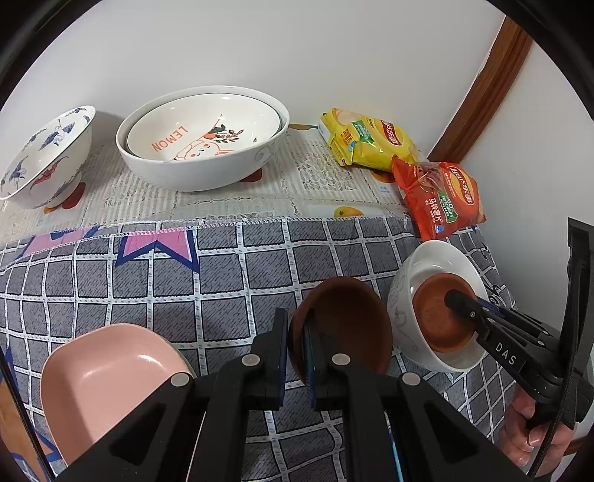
depth order the point at (x=182, y=230) vs the point at (x=316, y=340) - farther: the point at (x=182, y=230)
the point at (x=188, y=247) camera range: 7.3 in
the point at (x=182, y=230) / the point at (x=470, y=321) distance: 10.5 in
camera range to the point at (x=470, y=321): 5.9 in
